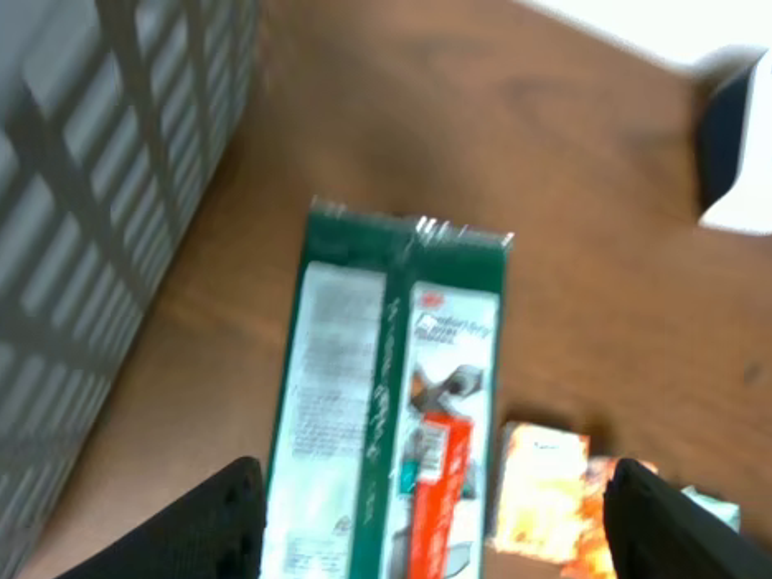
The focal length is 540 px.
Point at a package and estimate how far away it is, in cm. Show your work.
Pixel: (400, 291)
Edges: (281, 398), (490, 415)
Size in the image = sqrt((490 - 281)^2 + (415 - 398)^2) = 210 px
Actual size: about 13.2 cm
Depth = focal length * actual size / size in the image = 540 * 13.2 / 210 = 33.9 cm
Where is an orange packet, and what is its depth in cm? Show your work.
Pixel: (444, 429)
Edges: (414, 502), (455, 506)
Size in the image = sqrt((455 - 414)^2 + (506 - 502)^2) = 41 px
Actual size: about 2.5 cm
Depth = focal length * actual size / size in the image = 540 * 2.5 / 41 = 32.9 cm
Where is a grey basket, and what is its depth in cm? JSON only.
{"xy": [61, 159], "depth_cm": 12.5}
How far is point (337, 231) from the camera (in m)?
0.360
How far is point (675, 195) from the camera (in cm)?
45.4
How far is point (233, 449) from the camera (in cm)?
31.3
